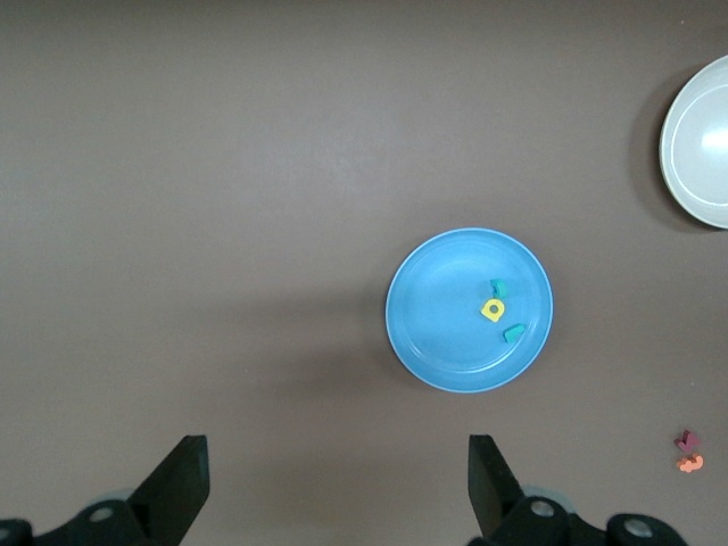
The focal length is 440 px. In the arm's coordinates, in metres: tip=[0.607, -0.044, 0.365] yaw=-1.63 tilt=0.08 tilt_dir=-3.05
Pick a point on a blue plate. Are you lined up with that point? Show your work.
Blue plate: pixel (456, 349)
Going straight down, the gripper lands at: (355, 280)
Gap right in the picture: about 0.121 m
Gap up in the picture: about -0.087 m
Picture right, in the arm's axes = (cos(yaw), sin(yaw)) = (cos(-1.63), sin(-1.63)) = (-0.059, -0.998)
Picture up, in the arm's axes = (-sin(yaw), cos(yaw)) = (0.998, -0.059)
Move = gap right * picture right + gap up * picture up = 0.121 * (-0.059, -0.998) + (-0.087) * (0.998, -0.059) = (-0.094, -0.116) m
Goal = tip + move = (0.607, -0.044) + (-0.094, -0.116) = (0.513, -0.160) m
Length of the move = sqrt((-0.094)^2 + (-0.116)^2) = 0.149 m
Lined up (within 0.02 m)? 0.149 >= 0.02, so no
